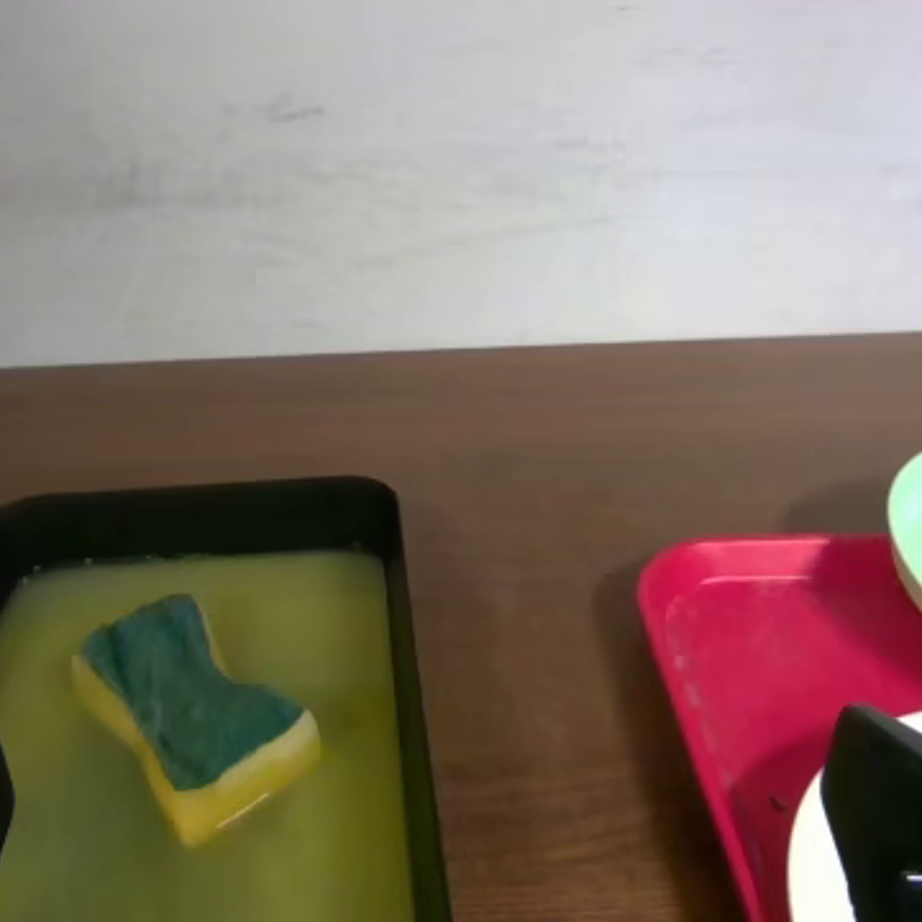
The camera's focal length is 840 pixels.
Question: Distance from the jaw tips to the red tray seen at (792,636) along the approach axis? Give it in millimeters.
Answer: 211 millimeters.

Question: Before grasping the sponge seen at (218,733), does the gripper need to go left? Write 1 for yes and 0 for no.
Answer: 1

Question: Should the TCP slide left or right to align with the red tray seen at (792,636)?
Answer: Right.

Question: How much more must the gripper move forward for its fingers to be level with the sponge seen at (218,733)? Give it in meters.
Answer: 0.135 meters.

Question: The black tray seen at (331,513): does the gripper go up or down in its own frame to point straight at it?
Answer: Down.

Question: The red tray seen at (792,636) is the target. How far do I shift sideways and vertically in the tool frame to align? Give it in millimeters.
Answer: 156 millimeters to the right, 147 millimeters down.

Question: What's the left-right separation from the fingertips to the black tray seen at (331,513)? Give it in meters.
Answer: 0.043 meters to the left.

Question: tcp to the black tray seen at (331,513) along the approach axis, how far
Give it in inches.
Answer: 10.7 inches.

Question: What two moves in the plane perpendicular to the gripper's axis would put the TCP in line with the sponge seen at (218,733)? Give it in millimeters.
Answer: 67 millimeters to the left, 128 millimeters down.

